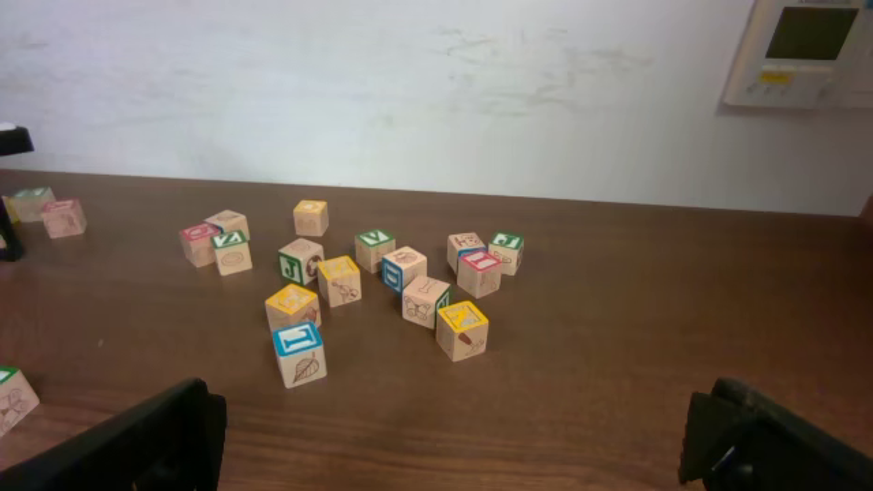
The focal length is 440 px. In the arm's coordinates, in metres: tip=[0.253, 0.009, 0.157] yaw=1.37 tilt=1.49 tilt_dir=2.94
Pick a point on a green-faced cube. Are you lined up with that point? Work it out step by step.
Green-faced cube: pixel (508, 244)
Spot straight below the gripper: below the image
Error right in the image ≈ 0.075 m
Error up in the image ≈ 0.317 m
Image right, in the arm's axes = (cos(yaw), sin(yaw)) = (cos(1.37), sin(1.37)) = (0.199, 0.980)
Image up, in the arm's axes = (-sin(yaw), cos(yaw)) = (-0.980, 0.199)
Move = error right * image right + error up * image up = 0.075 * (0.199, 0.980) + 0.317 * (-0.980, 0.199) = (-0.296, 0.137) m
New position = tip + move = (0.253, 0.009) + (-0.296, 0.137) = (-0.043, 0.146) m
Distance to move = sqrt((-0.296)^2 + 0.137^2) = 0.326 m
Lined up (within 0.02 m)? 0.326 >= 0.02, so no
